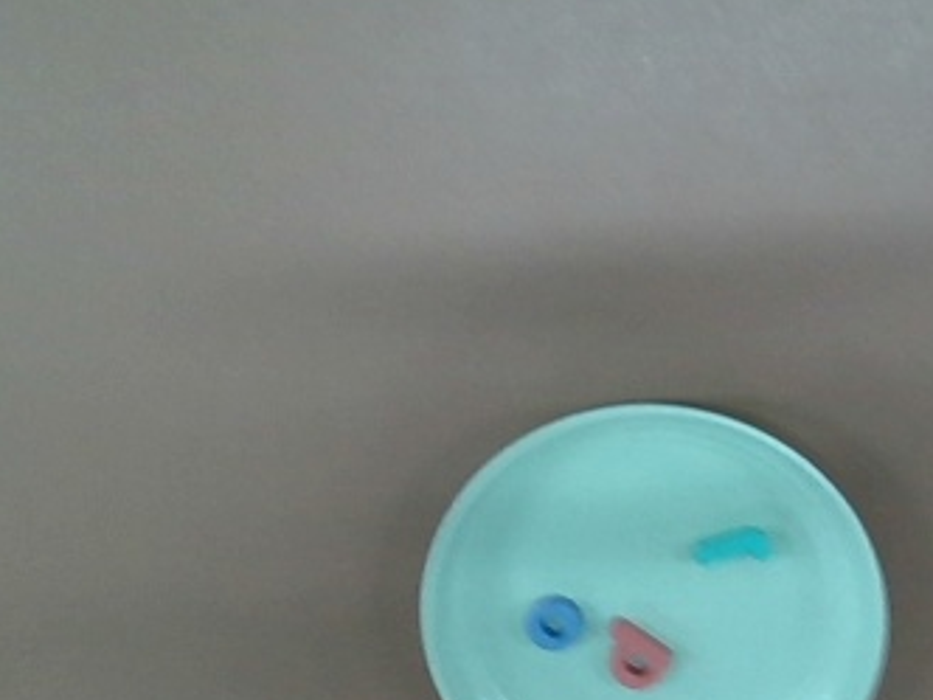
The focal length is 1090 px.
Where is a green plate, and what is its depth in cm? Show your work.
Position in the image: (667, 518)
Opposite edges: (422, 617), (886, 617)
Span in the image = 886 − 422 = 464 px
Actual span ≈ 19.9 cm
Depth = focal length × actual span / span in the image = 1090 × 19.9 / 464 = 46.7 cm
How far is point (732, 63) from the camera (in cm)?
41.8
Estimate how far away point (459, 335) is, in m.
0.46
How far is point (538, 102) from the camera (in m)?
0.43
